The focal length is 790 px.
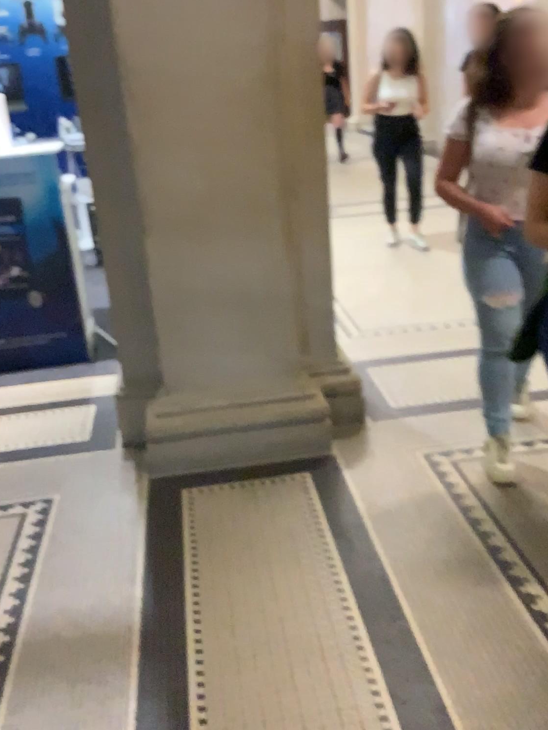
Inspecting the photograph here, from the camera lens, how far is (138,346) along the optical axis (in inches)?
123

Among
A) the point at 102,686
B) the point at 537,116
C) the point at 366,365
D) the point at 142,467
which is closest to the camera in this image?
the point at 102,686

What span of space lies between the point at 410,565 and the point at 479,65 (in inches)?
64.9

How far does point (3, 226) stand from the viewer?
13.0ft

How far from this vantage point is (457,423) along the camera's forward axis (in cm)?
325

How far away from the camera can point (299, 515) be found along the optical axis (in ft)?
8.87

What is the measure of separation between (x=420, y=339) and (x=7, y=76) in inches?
100

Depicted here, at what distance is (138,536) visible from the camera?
264cm

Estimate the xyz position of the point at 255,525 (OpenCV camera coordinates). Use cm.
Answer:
(-6, 54, 265)

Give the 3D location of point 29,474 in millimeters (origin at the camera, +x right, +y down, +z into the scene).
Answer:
(-970, 436, 3133)

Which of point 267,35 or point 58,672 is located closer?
point 58,672

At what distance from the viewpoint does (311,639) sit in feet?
6.90

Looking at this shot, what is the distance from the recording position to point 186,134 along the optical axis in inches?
106

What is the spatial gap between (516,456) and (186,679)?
1.45m

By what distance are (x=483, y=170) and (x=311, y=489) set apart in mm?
1261

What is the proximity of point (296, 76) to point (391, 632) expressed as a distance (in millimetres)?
1906

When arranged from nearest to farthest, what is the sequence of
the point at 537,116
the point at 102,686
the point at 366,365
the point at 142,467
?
the point at 102,686 < the point at 537,116 < the point at 142,467 < the point at 366,365

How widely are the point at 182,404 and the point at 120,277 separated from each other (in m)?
0.55

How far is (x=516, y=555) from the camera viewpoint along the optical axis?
2.36 meters

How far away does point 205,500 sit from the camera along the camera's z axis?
2.84 meters

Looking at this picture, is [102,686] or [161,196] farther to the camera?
[161,196]

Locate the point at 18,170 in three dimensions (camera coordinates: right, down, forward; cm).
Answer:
(-127, -96, 391)

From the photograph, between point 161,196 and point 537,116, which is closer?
point 537,116
